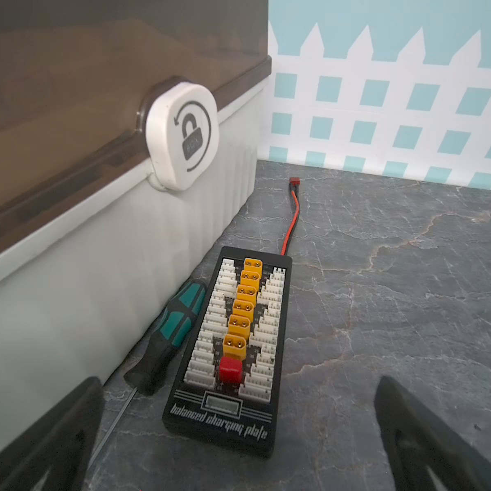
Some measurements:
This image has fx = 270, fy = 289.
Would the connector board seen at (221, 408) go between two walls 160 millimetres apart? yes
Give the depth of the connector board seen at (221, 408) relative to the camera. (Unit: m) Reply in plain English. The camera sees the connector board seen at (221, 408) at a depth of 0.164 metres.
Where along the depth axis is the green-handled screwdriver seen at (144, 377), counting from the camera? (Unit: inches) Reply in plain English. The distance from the camera to the green-handled screwdriver seen at (144, 377) is 6.8 inches.
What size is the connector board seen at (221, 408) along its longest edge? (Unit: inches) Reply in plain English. The estimate for the length of the connector board seen at (221, 408) is 5.5 inches.
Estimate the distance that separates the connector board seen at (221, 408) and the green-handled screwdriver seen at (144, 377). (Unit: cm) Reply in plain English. In the real scene, the connector board seen at (221, 408) and the green-handled screwdriver seen at (144, 377) are separated by 5.2 centimetres, point to point.
